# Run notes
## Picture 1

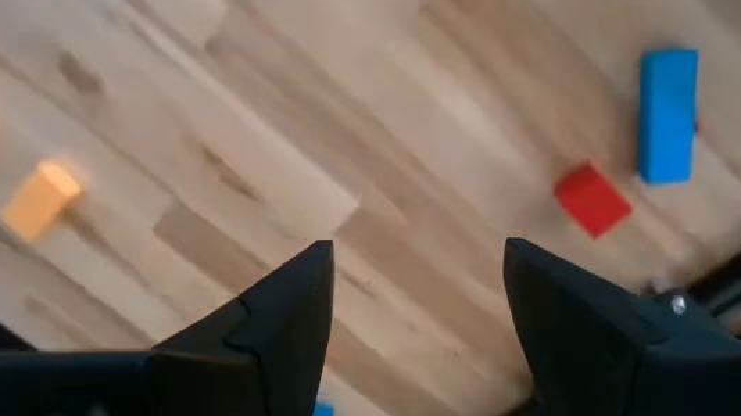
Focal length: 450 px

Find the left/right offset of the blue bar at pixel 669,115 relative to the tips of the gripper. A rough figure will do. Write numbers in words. right by sixteen centimetres
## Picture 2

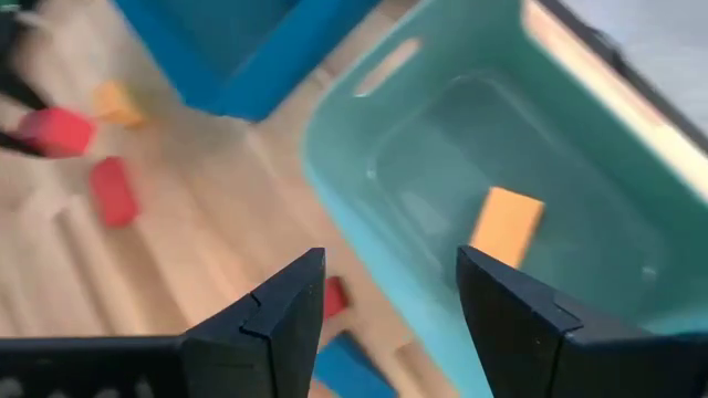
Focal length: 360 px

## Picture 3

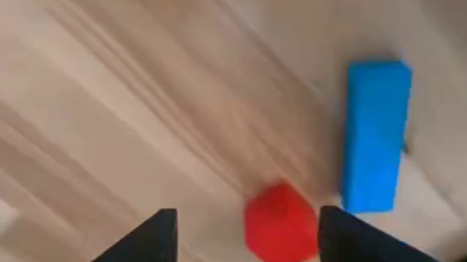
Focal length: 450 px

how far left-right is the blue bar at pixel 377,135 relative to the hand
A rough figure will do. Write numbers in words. right by seven centimetres
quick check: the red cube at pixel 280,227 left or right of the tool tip right
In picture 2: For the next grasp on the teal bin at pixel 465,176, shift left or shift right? right
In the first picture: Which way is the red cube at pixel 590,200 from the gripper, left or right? right
